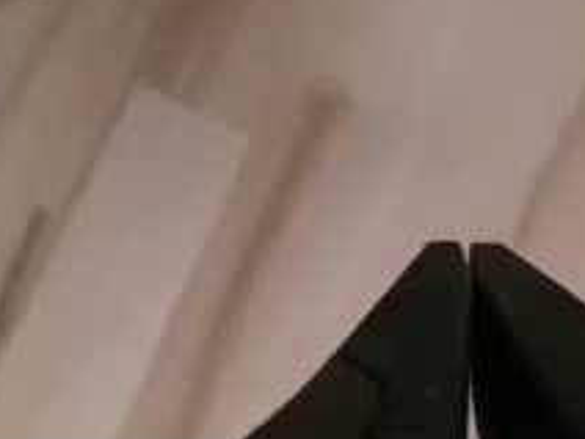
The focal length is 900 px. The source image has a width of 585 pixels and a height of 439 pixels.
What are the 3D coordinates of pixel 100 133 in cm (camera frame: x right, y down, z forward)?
(-6.1, -2.8, 29.5)

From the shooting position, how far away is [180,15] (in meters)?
0.288

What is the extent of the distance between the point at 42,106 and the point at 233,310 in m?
0.090

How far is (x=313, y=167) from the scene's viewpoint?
0.298 metres

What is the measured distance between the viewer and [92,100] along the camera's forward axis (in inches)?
11.53

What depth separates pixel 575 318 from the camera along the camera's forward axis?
81 millimetres

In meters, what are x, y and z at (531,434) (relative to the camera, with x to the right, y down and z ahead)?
(0.020, 0.018, 0.075)

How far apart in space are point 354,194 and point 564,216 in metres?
0.073

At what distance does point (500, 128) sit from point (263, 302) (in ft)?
0.324

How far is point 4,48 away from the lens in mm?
290

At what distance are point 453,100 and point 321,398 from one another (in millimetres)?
238

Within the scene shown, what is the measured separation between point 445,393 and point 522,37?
0.796 ft

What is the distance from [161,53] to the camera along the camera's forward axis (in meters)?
0.291

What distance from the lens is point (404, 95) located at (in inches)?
11.56

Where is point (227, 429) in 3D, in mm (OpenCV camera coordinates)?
(-21, 70, 313)

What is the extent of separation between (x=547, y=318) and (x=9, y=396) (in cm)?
26.0

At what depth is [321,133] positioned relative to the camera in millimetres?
296

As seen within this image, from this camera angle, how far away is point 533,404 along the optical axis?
73 mm
